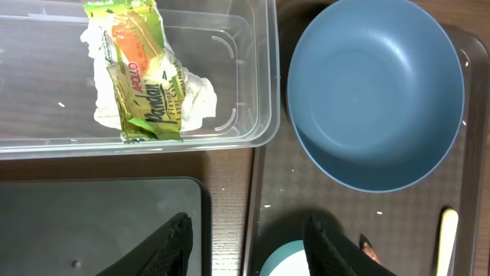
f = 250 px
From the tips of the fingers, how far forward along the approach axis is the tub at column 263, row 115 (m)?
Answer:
Approximately 0.100 m.
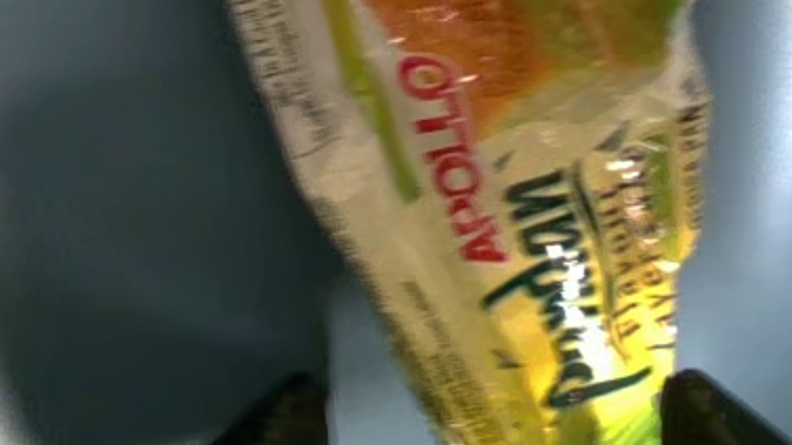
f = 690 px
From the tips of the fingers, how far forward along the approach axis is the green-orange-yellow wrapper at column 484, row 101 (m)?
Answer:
Approximately 0.005 m.
